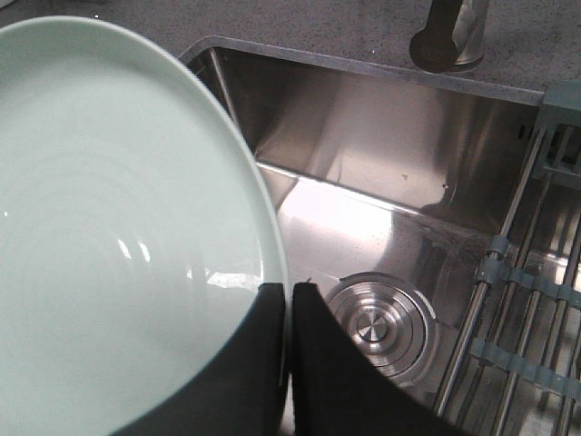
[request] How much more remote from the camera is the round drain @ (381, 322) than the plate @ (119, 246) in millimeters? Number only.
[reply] 335
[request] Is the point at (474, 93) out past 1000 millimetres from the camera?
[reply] no
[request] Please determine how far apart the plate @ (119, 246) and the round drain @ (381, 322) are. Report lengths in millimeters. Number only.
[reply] 387
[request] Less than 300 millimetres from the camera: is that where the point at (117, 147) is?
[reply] yes
